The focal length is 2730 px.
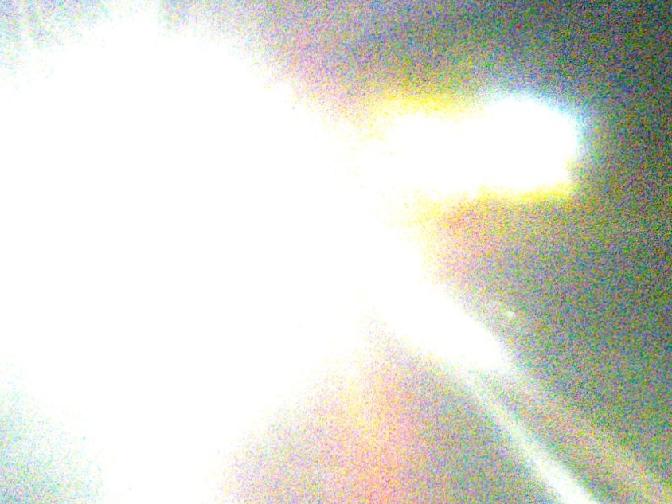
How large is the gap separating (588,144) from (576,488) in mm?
49983

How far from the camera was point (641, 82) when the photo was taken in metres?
62.9

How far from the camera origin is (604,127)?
7103cm

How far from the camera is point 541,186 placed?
234 ft

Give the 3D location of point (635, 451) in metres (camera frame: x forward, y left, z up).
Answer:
(14.60, -1.60, -1.06)

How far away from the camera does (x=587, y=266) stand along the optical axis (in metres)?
71.3

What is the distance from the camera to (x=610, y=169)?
71.1m

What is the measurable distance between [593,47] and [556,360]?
11.2m

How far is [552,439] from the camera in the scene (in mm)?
16247

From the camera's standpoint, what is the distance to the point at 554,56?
2487 inches

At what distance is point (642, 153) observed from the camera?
6298 cm

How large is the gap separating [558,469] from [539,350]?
5675cm

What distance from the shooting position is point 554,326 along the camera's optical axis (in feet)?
207

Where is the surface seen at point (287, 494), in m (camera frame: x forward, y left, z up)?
(13.41, 0.24, -1.18)

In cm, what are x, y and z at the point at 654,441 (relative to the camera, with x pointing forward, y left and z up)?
(1471, -171, -101)
